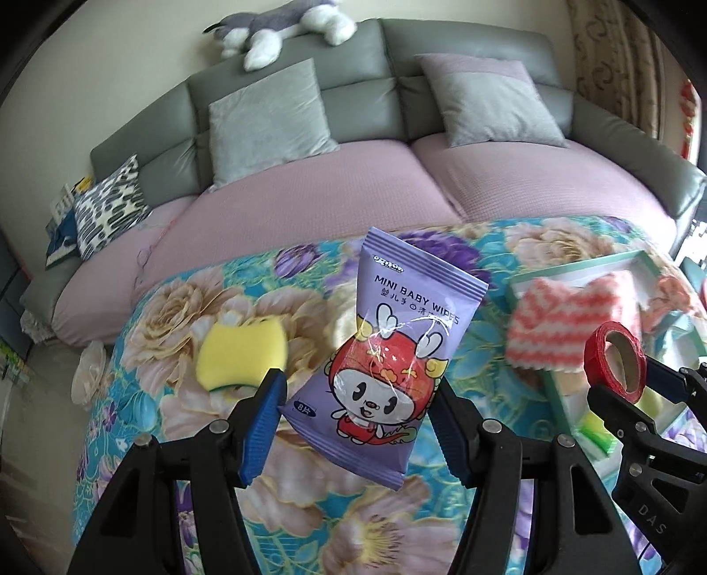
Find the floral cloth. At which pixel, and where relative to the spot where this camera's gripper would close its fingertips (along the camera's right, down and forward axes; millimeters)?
(176, 424), offset (-200, 102, 110)

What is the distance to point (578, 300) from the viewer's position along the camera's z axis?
0.170 meters

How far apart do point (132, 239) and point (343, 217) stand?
0.763m

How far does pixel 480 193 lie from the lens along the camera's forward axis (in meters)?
0.450

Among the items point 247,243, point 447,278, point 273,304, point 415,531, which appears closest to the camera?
point 447,278

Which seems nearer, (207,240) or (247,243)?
(247,243)

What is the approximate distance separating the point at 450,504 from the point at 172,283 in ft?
1.712

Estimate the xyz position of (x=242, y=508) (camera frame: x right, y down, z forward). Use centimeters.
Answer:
(-10.1, 18.8, 18.2)

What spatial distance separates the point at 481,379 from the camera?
0.737ft

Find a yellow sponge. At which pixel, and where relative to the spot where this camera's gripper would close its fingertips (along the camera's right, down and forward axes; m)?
(241, 354), offset (-0.111, 0.015, 0.124)

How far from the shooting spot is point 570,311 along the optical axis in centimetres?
17.4

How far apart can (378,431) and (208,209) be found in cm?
70.7

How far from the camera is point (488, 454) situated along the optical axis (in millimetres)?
63

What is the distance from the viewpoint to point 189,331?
1.067ft

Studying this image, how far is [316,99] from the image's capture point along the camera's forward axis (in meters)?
0.652

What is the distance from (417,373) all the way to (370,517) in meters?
0.162

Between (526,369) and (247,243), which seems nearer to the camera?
(526,369)

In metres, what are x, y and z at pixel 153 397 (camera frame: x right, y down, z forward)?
(-0.251, 0.117, 0.260)

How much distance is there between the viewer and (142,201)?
2.674 feet
